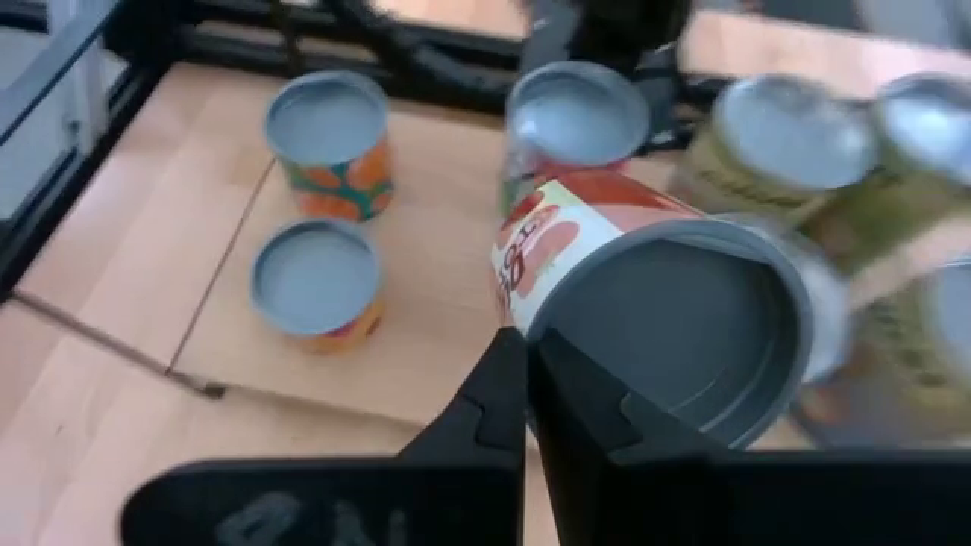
To grasp the taller green-labelled can located at 783,149, the gripper must open about 2.3 inches.
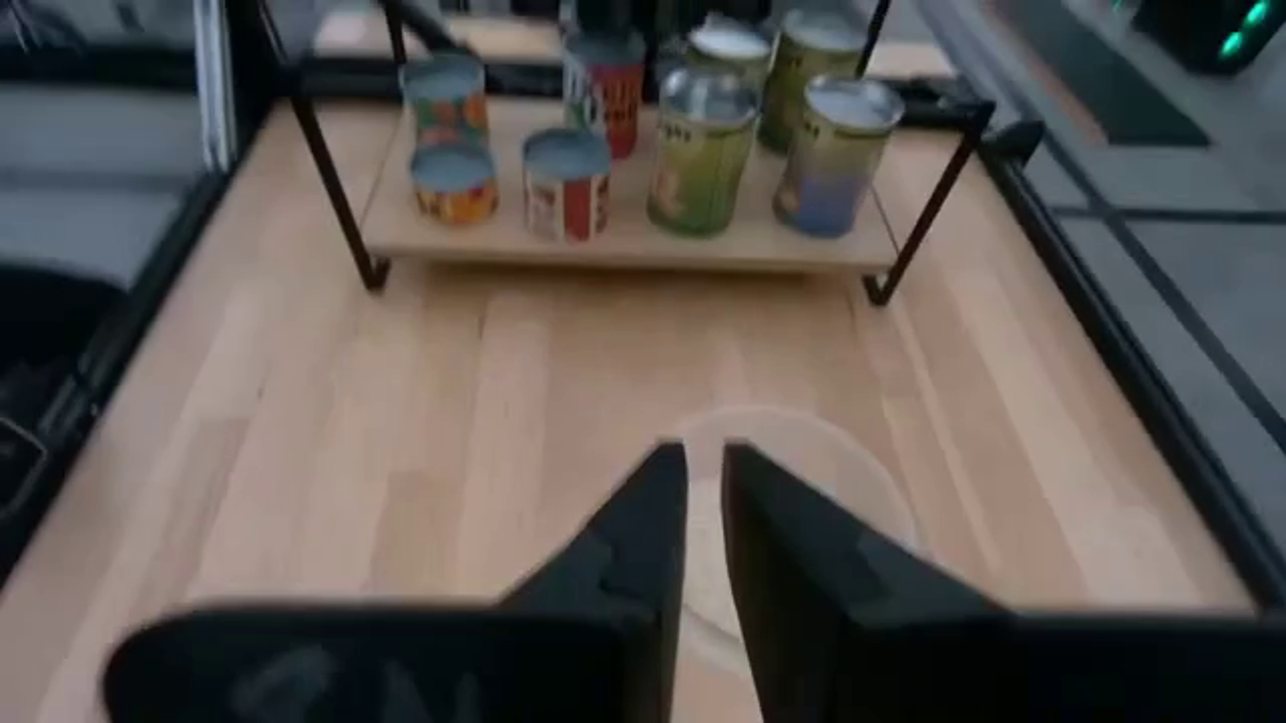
To grasp the red-and-white can located at 565,151, the gripper must open about 2.2 inches.
